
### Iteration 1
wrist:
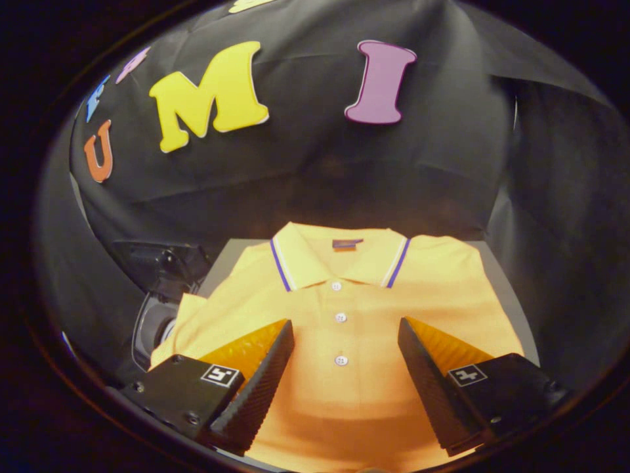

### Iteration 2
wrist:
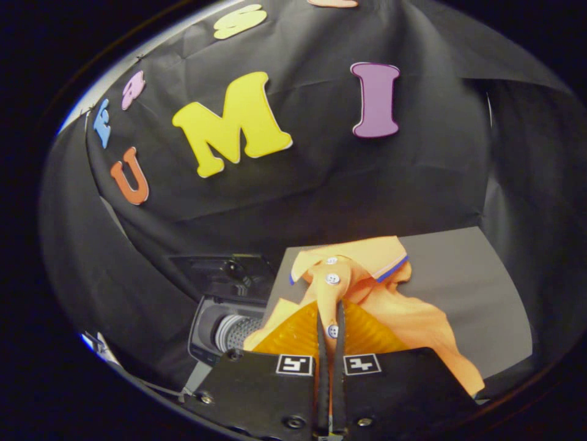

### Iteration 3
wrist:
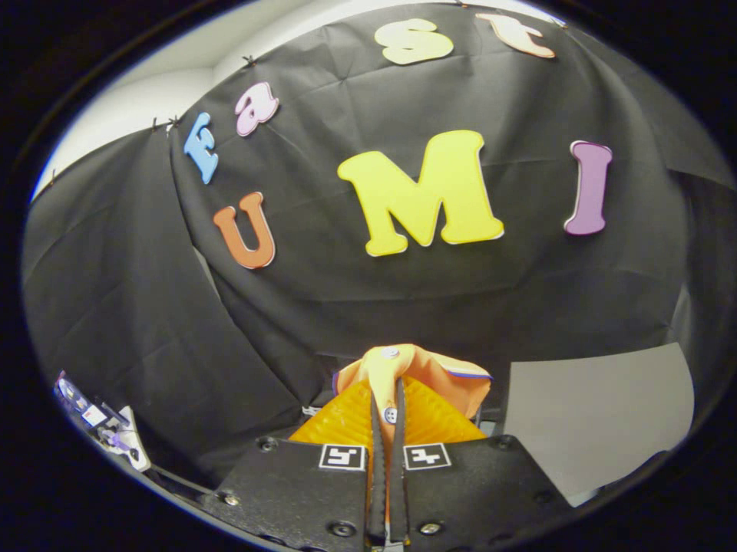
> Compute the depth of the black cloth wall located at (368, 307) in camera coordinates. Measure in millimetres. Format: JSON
{"result_mm": 789}
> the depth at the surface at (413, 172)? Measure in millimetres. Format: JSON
{"result_mm": 536}
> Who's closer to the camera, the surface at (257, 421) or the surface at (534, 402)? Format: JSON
{"result": "surface at (534, 402)"}
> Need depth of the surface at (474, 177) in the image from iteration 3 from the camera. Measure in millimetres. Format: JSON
{"result_mm": 491}
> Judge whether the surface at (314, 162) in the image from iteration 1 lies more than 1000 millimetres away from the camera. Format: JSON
{"result": false}
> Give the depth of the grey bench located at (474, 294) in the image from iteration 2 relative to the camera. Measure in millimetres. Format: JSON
{"result_mm": 142}
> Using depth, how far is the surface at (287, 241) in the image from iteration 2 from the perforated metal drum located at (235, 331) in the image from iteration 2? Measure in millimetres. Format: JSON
{"result_mm": 458}
